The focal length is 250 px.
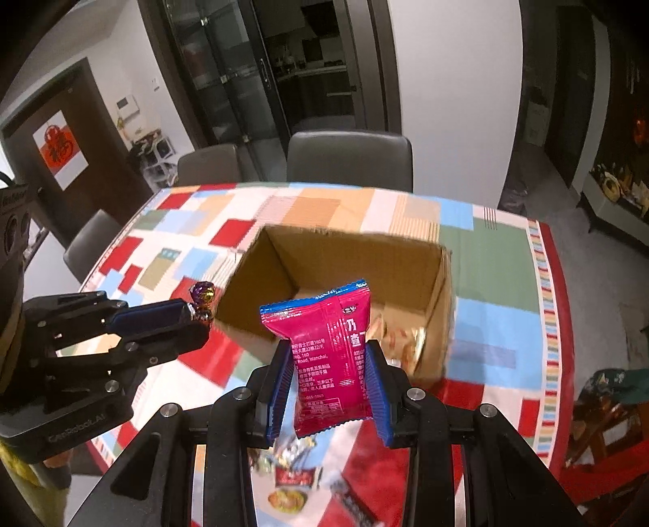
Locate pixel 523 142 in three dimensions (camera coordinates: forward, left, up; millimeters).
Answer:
(2053, -2431, 1711)

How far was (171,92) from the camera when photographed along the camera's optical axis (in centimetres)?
116.9

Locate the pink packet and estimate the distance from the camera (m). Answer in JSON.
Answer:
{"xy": [325, 353], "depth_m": 0.114}

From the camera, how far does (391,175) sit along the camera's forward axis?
58.5 cm

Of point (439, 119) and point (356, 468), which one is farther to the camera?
point (439, 119)

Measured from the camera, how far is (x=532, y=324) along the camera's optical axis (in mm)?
310

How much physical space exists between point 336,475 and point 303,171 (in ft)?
2.38

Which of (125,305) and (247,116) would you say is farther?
(247,116)

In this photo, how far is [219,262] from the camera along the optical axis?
0.53 m

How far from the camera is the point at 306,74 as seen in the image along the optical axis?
7.909ft

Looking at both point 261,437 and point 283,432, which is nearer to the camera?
point 261,437

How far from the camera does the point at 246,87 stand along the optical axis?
3.954ft

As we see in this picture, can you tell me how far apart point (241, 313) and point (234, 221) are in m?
0.39

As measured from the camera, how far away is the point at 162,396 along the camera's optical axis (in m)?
0.35

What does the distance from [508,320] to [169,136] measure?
241.0 cm

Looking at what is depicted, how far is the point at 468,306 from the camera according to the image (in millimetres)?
359

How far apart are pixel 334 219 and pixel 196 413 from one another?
1.655 feet

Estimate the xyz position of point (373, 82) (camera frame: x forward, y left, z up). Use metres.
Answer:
(1.020, -0.243, 1.052)
